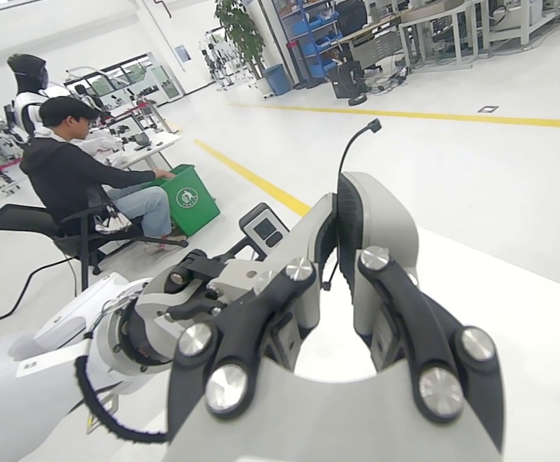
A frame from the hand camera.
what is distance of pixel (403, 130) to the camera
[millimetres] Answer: 2228
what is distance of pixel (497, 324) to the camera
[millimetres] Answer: 330
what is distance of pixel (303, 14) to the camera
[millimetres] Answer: 4047
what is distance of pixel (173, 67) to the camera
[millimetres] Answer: 6421
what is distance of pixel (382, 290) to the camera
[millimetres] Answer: 79
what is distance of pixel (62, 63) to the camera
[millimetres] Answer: 5815
